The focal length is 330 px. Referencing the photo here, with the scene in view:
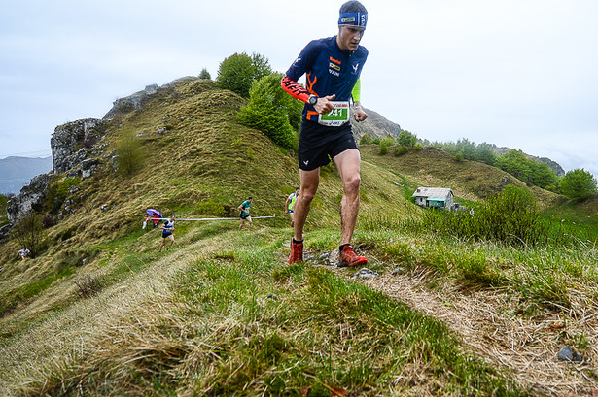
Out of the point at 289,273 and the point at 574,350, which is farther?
the point at 289,273

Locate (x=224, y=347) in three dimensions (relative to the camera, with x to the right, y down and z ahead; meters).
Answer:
(-0.43, 0.94, 2.40)

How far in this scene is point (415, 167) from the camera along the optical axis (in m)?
72.2

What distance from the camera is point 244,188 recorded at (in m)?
27.4

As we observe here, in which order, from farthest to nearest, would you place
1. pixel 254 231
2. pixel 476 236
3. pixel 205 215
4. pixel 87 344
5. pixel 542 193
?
pixel 542 193, pixel 205 215, pixel 254 231, pixel 476 236, pixel 87 344

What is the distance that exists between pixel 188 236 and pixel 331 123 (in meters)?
15.3

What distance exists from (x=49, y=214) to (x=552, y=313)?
139 ft

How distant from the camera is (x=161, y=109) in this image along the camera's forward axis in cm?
5089

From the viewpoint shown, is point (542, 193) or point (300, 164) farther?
point (542, 193)

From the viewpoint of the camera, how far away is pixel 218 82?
52.4 m

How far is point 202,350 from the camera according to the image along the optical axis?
7.79 ft

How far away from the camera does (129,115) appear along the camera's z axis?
52.9m

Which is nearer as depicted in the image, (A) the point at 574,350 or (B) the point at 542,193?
(A) the point at 574,350

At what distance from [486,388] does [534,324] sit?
1.07 m

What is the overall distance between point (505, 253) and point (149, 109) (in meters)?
56.5

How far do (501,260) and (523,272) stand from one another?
1.49ft

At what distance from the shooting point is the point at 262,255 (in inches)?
255

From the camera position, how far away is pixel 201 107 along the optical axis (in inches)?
1708

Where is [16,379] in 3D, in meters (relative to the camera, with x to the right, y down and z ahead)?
(-1.74, 1.12, 2.70)

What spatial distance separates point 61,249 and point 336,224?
61.6ft

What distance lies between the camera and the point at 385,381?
195 centimetres

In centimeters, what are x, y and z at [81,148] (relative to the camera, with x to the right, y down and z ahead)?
(-2617, -693, 4737)

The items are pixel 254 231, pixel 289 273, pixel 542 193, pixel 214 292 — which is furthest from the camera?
pixel 542 193
